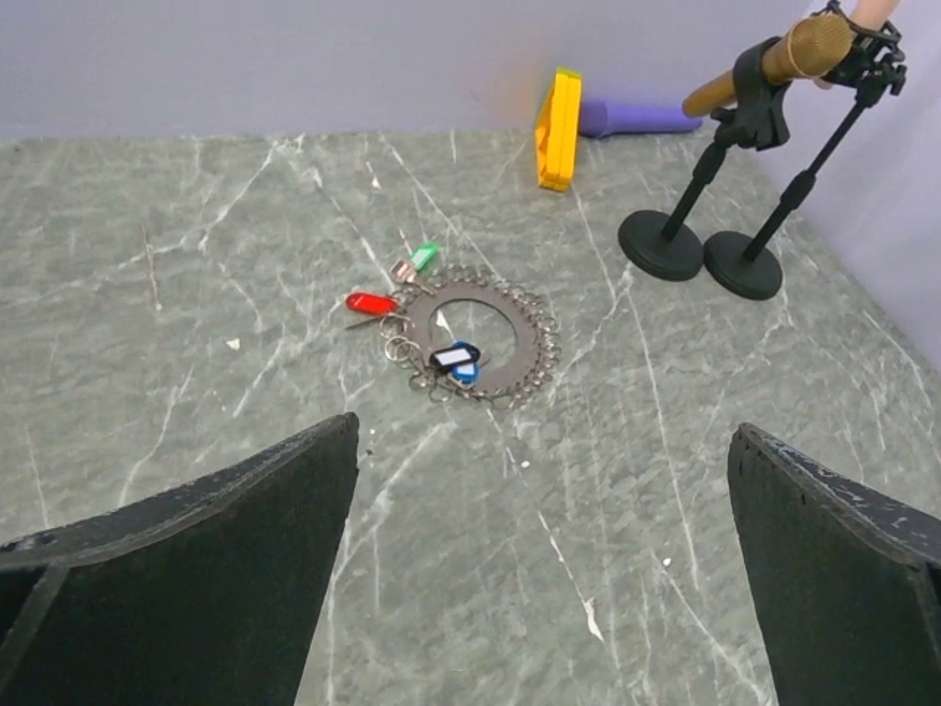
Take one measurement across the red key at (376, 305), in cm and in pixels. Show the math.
Actual span ≈ 4.5 cm
Opposite edges: (345, 299), (396, 309)
Span in pixels = √((396 − 345)² + (309 − 299)²) = 52 px
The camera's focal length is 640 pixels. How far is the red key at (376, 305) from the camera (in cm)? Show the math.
Distance = focal length × actual span / span in pixels = 640 × 4.5 / 52 = 55.4 cm
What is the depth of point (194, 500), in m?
0.09
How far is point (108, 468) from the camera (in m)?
0.43
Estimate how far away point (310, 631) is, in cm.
12.4
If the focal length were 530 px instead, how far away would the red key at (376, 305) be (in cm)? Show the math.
Distance = focal length × actual span / span in pixels = 530 × 4.5 / 52 = 45.9 cm
